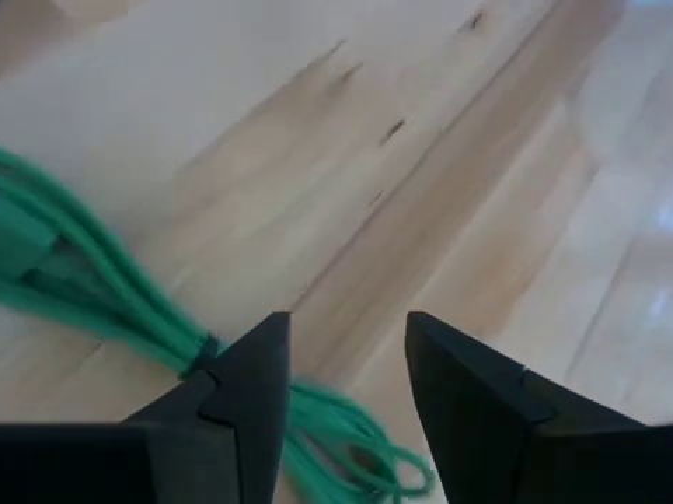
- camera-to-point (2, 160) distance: 10.6 centimetres
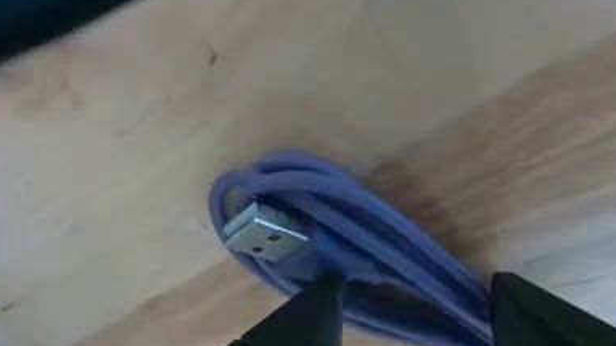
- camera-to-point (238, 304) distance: 12.7 centimetres
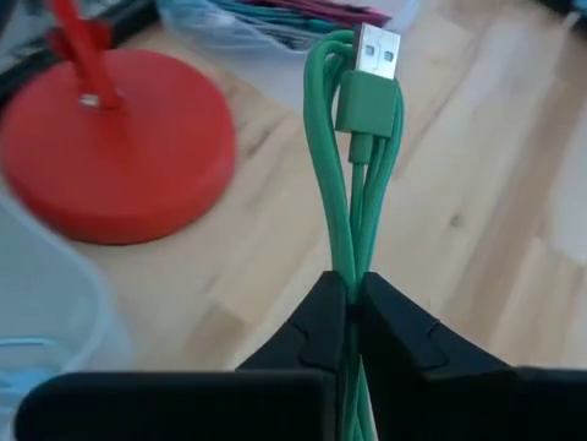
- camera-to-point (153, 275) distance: 25.0 centimetres
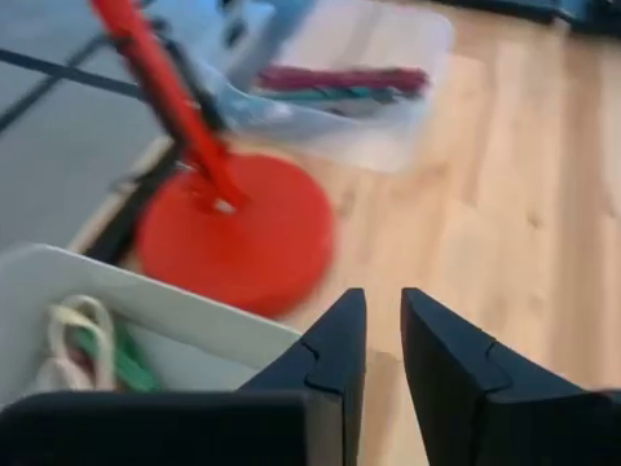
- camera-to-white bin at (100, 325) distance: 28.5 centimetres
